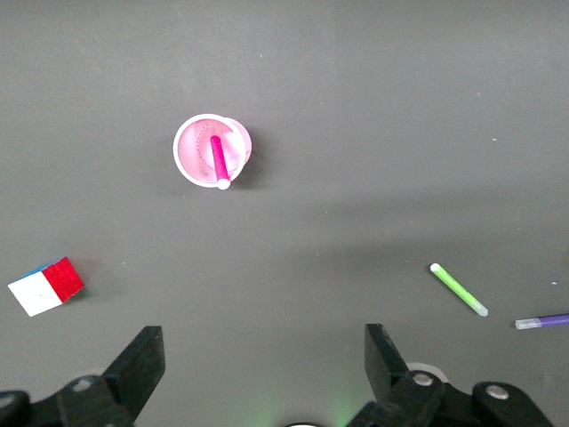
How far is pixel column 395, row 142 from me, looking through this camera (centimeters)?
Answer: 51.8 cm
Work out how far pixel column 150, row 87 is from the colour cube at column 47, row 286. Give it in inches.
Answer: 13.4 in
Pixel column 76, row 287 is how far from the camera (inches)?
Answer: 22.4 in
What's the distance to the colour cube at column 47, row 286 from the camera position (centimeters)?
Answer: 52.4 cm
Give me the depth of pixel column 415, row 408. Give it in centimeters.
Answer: 9.1 cm
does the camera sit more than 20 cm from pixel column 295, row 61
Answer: yes
